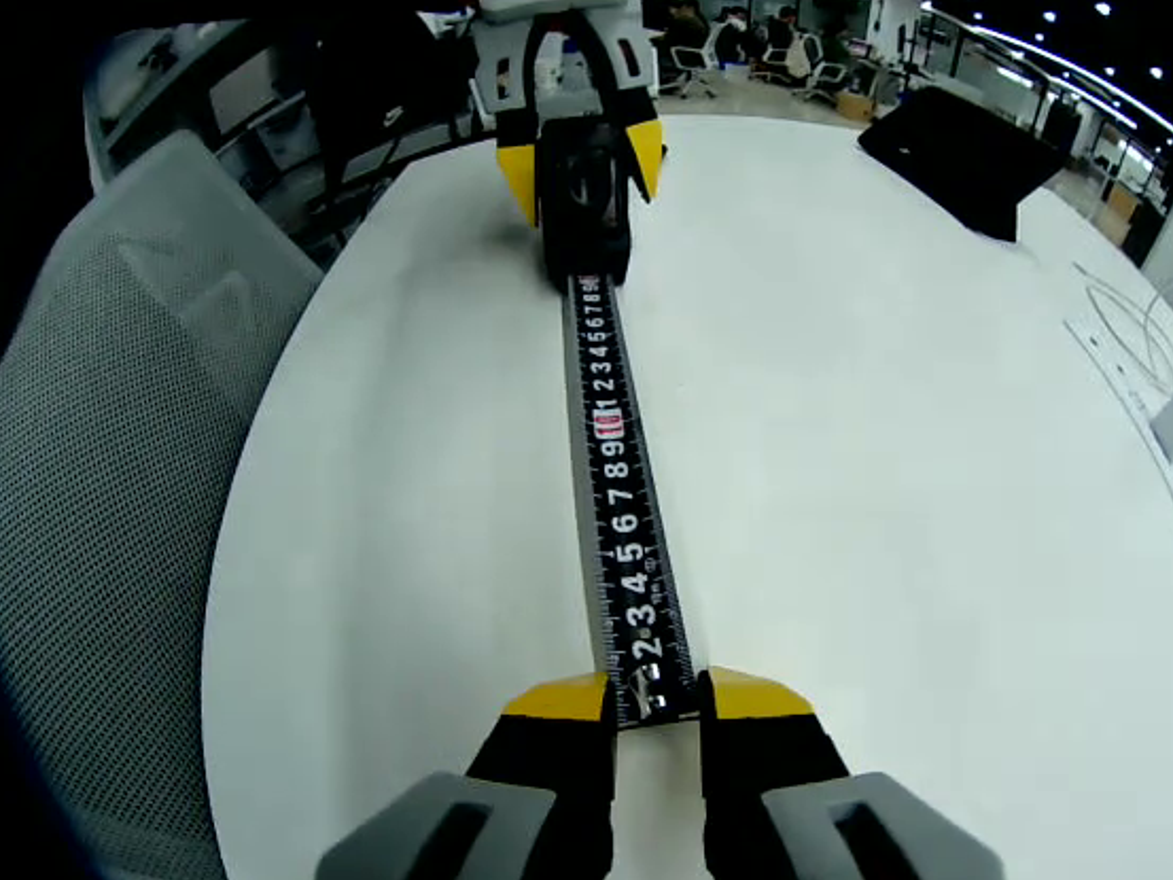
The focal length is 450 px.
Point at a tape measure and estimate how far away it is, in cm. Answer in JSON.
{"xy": [650, 664], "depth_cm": 11.7}
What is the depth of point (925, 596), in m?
0.134
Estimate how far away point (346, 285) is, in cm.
25.6
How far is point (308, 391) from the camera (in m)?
0.198
